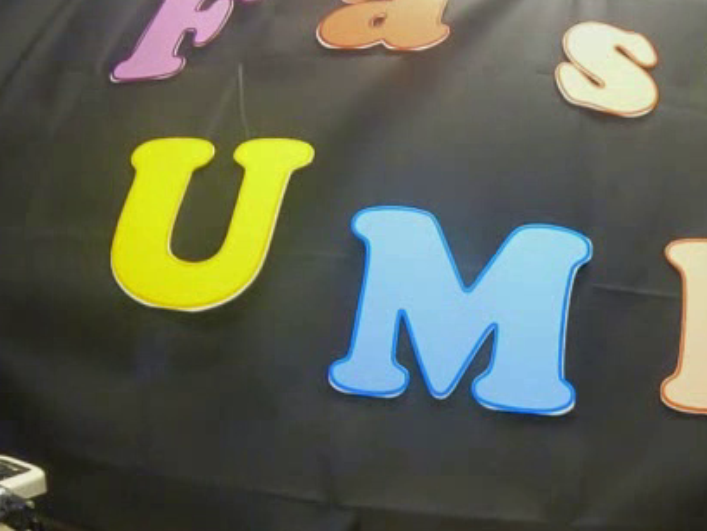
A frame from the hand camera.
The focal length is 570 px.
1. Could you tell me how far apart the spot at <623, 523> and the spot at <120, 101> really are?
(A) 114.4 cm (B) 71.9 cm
A
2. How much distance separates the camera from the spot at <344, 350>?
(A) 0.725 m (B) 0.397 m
A
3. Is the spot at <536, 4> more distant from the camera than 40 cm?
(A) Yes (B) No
A
